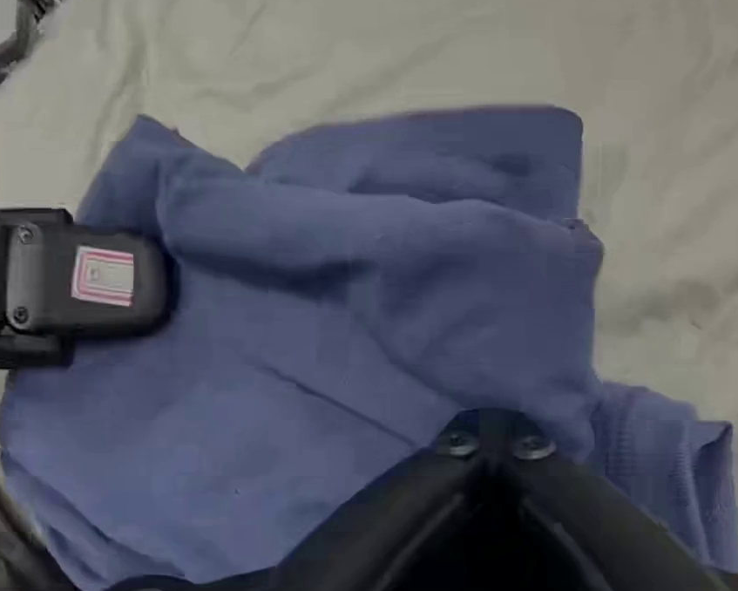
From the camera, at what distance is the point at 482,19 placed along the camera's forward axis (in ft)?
0.63

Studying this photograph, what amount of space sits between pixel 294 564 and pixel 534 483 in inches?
1.69

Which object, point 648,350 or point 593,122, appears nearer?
point 648,350

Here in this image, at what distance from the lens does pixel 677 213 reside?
120 millimetres

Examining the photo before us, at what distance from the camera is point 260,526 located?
131 mm

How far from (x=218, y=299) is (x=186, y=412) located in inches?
1.52

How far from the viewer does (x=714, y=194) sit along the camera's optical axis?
11.5 cm

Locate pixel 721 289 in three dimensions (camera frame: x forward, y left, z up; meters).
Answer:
(0.107, -0.090, -0.002)

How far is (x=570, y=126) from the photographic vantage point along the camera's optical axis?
0.13 metres

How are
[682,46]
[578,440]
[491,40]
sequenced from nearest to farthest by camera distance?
[578,440] < [682,46] < [491,40]

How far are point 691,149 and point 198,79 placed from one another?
29.0 centimetres

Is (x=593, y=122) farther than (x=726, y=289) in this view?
Yes

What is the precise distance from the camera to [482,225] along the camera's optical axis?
116 millimetres

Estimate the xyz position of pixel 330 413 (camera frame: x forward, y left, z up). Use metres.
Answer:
(0.136, 0.011, -0.032)

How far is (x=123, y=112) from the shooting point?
33.9 cm

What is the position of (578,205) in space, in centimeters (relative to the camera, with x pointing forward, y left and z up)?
(13.7, -6.3, 2.6)

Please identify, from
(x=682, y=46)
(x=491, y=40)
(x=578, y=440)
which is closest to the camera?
(x=578, y=440)

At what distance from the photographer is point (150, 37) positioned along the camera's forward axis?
0.39 metres

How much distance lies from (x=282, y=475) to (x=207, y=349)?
0.05 meters

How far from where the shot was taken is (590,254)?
0.12m

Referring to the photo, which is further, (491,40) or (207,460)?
(491,40)

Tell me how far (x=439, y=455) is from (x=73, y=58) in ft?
2.13

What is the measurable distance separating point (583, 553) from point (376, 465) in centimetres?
6.6
